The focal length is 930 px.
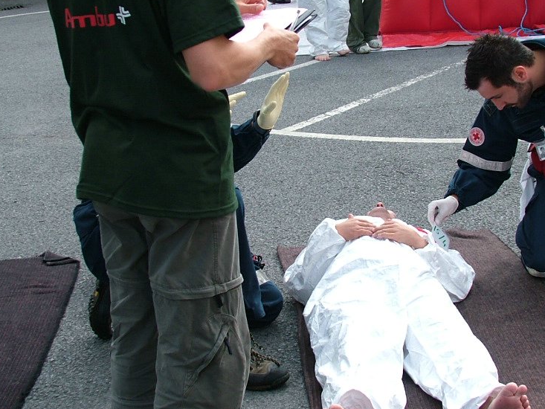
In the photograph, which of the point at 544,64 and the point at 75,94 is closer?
the point at 75,94

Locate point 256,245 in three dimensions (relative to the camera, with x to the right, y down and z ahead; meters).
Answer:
(-0.08, 0.22, 4.95)

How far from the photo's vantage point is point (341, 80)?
862 centimetres

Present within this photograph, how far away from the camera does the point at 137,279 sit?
246cm

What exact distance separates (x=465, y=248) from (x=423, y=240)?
78cm

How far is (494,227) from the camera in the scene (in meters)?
4.95

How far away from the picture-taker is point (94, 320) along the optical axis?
3.98 m

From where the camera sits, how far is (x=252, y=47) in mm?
2226

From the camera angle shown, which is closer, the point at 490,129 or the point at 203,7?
the point at 203,7

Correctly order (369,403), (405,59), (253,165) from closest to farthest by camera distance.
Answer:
(369,403)
(253,165)
(405,59)

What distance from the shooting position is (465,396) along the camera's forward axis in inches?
124

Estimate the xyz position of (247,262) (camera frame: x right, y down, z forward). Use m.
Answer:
(-0.10, 0.24, 3.87)

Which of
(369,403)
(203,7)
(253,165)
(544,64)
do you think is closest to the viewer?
(203,7)

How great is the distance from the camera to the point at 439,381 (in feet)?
11.0

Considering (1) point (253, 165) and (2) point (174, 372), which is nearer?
(2) point (174, 372)

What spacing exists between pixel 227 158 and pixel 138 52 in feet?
1.16

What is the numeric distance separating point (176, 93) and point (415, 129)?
4.78m

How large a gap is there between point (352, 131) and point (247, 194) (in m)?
1.46

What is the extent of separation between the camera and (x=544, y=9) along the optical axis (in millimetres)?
10057

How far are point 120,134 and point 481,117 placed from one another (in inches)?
94.9

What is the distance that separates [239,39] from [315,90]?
236 inches

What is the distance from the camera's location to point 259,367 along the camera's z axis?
3562mm

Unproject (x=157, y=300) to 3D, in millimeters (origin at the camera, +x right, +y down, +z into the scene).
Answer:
(-286, 239, 2353)
